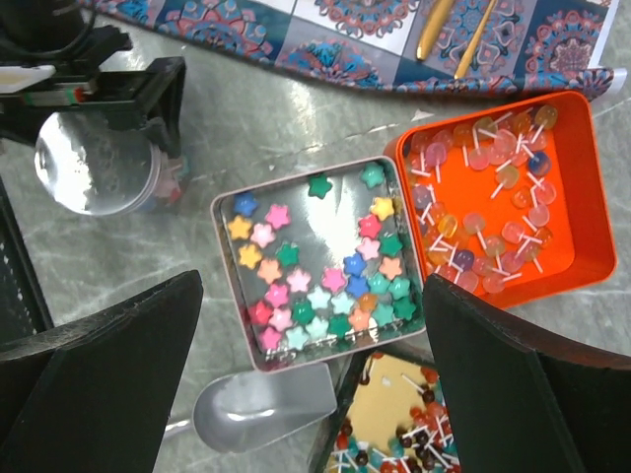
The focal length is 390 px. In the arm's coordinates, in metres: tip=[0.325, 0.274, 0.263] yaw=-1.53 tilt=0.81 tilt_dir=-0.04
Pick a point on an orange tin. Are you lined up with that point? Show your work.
Orange tin: at (576, 212)
Where the gripper would land if lowered vertically: (299, 237)
Offset right in the image ~ 0.287 m
Offset up in the image ~ 0.024 m
Image right, in the arm's axes = (cos(yaw), sin(yaw)) = (cos(-1.53), sin(-1.53)) = (0.041, -0.999)
Image up, in the arm's axes = (-sin(yaw), cos(yaw)) = (0.999, 0.041)
Move = offset right * image right + offset up * image up = 0.287 * (0.041, -0.999) + 0.024 * (0.999, 0.041) = (0.036, -0.286) m
New position = tip + move = (0.325, 0.274) + (0.036, -0.286) = (0.361, -0.012) m
Length of the move = sqrt(0.036**2 + (-0.286)**2) = 0.288 m
Lined up (within 0.02 m)? 0.288 >= 0.02, so no
